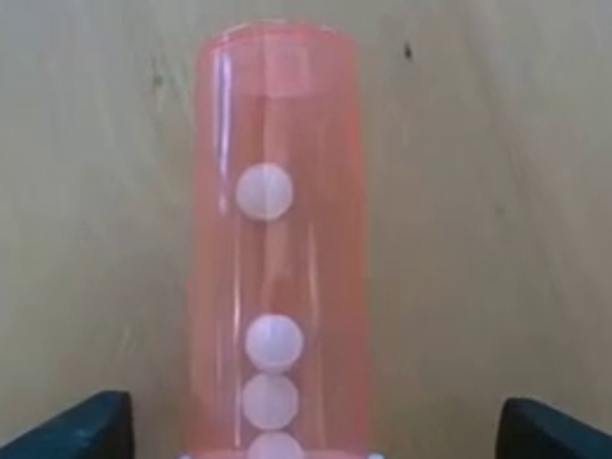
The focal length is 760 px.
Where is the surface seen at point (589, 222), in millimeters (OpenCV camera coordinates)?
(42, -1, 119)

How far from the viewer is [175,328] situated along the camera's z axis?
0.346ft

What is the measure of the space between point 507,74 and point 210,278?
0.054 metres

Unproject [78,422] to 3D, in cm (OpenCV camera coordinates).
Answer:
(-2.7, 2.3, 8.8)

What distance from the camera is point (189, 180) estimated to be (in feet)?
0.356

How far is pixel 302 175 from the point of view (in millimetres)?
107

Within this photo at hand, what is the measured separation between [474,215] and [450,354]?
0.021 m

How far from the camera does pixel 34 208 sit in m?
0.104

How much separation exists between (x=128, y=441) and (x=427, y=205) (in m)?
0.054

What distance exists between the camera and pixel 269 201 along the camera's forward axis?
105 millimetres

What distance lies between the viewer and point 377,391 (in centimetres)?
11.0

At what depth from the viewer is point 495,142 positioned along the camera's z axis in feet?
0.385

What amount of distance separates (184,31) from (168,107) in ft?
0.037

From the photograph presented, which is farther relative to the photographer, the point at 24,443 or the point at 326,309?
the point at 326,309

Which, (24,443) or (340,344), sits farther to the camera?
(340,344)

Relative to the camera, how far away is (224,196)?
10.6 centimetres

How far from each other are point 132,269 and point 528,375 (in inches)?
2.35

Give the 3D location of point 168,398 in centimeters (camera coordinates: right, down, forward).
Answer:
(-1.9, 2.4, 10.4)

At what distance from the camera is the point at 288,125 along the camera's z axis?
107 millimetres
